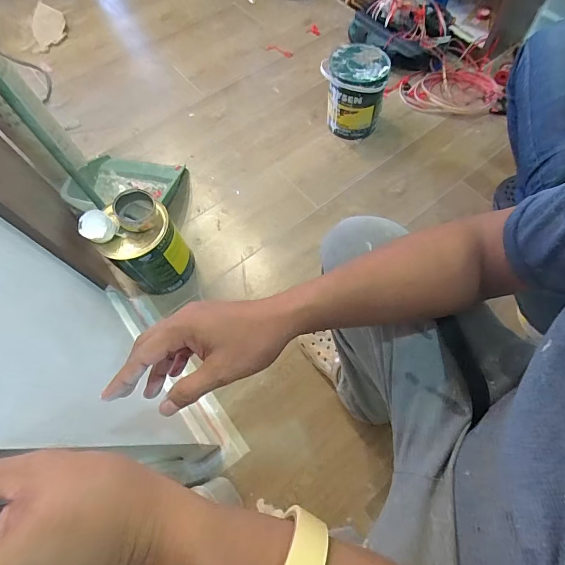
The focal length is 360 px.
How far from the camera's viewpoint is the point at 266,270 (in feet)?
3.207

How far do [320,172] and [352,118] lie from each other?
0.612ft

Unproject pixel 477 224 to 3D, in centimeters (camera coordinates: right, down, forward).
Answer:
(19.9, -5.9, 35.1)

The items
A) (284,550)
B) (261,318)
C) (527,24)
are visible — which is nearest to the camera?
(284,550)

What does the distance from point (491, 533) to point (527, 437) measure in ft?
0.293

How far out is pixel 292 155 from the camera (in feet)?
3.655

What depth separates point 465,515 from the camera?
0.328 metres

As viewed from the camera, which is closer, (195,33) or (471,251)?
(471,251)

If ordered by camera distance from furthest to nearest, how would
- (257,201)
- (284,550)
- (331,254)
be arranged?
(257,201) > (331,254) > (284,550)

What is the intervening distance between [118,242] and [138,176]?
16.01 inches

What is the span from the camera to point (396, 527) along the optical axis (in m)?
0.374

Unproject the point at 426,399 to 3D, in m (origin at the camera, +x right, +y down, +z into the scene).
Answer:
(0.168, 0.136, 0.415)

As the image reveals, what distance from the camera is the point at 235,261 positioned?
981 millimetres

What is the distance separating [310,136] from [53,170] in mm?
777

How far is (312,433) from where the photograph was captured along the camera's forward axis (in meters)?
0.804

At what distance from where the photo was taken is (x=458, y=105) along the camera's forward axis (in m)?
1.115

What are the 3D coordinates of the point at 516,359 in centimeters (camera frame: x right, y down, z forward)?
(28.3, 9.2, 41.9)

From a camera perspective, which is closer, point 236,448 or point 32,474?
point 32,474

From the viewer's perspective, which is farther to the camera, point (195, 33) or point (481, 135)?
point (195, 33)

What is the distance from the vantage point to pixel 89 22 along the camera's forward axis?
143.8 cm

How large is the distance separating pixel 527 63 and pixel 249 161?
2.438 feet

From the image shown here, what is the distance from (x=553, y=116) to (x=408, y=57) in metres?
0.783

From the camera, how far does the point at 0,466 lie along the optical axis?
0.237m
